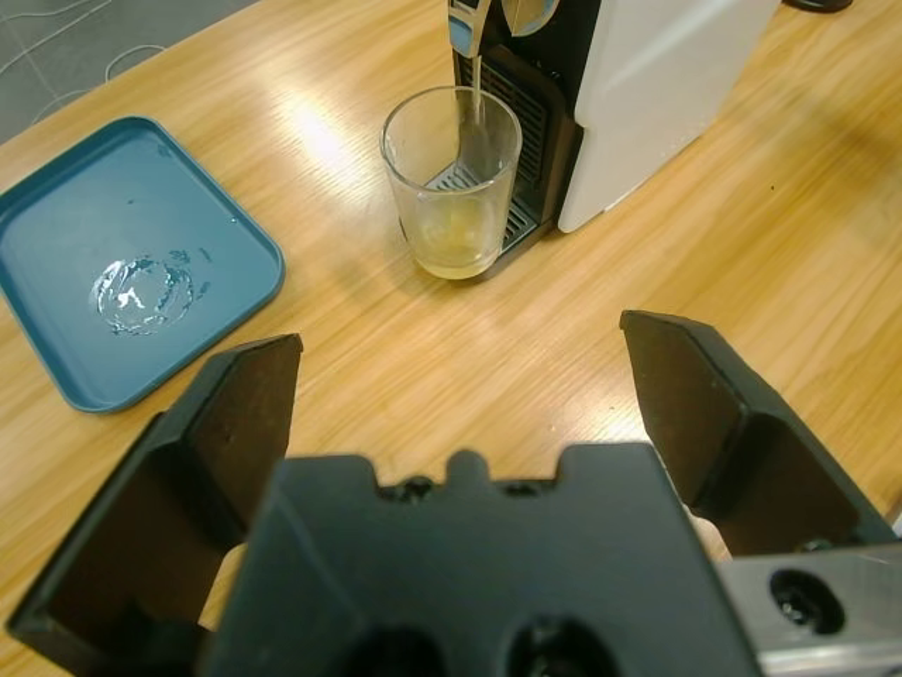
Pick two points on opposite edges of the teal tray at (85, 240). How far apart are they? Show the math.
Actual size ≈ 17.1 cm
Edges: (24, 328), (225, 192)
Apparent size = √((225 - 24)² + (328 - 192)²) = 243 px
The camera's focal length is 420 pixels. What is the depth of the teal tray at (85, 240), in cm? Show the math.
Depth = focal length · actual size / apparent size = 420 · 17.1 / 243 = 29.6 cm
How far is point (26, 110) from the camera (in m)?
1.44
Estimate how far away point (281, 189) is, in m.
0.34
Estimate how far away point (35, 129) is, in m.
0.37
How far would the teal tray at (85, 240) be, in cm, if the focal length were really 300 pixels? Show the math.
Depth = focal length · actual size / apparent size = 300 · 17.1 / 243 = 21.1 cm
